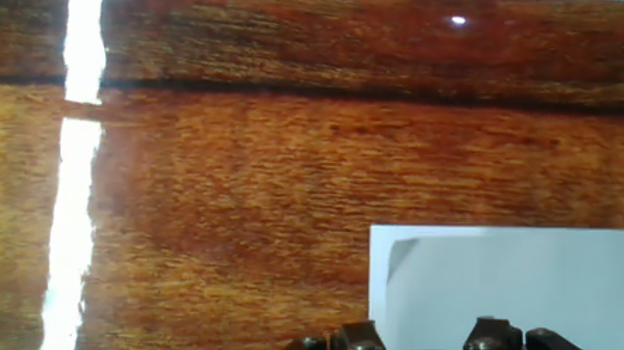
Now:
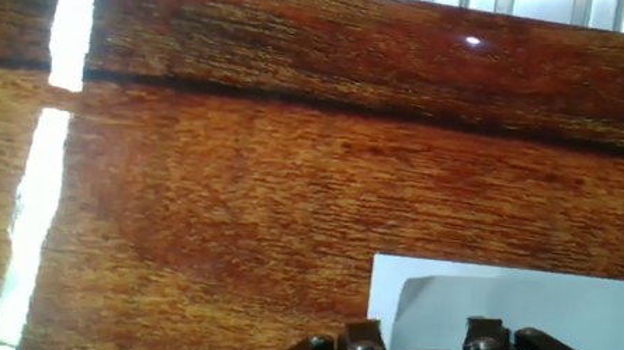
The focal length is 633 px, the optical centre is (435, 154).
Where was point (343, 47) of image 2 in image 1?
[323, 36]
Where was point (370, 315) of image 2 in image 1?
[370, 283]
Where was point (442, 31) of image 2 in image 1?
[412, 12]
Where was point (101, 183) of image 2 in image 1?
[114, 182]
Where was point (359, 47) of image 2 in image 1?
[337, 34]
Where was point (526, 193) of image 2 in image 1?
[505, 157]
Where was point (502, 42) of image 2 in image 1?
[470, 18]
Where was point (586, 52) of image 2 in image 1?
[551, 19]
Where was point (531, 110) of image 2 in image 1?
[504, 78]
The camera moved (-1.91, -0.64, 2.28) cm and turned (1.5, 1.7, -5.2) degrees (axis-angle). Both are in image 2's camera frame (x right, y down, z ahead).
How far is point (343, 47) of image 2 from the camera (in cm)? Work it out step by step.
Match in image 1: (323, 36)
Lens distortion: small
Without the rotation = (323, 36) rotated by (-1.5, -1.7, 5.2) degrees = (315, 42)
Disparity in x = 315 − 343 = -28 px
Pixels from centre = 315 − 435 = -120 px
Depth = (focal length × move right − pixels from centre × move ahead) / disparity = (633 × (-1.91) − (-120) × 2.28) / (-28) = (-1209.03 − (-273.6)) / (-28) = -935.43 / (-28) = 33.4 cm
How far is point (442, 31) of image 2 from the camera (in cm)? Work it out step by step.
Match in image 1: (412, 12)
Lens distortion: small
Without the rotation = (412, 12) rotated by (-1.5, -1.7, 5.2) degrees = (406, 27)
Disparity in x = 406 − 442 = -36 px
Pixels from centre = 406 − 435 = -29 px
Depth = (focal length × move right − pixels from centre × move ahead) / disparity = (633 × (-1.91) − (-29) × 2.28) / (-36) = (-1209.03 − (-66.12)) / (-36) = -1142.91 / (-36) = 31.7 cm
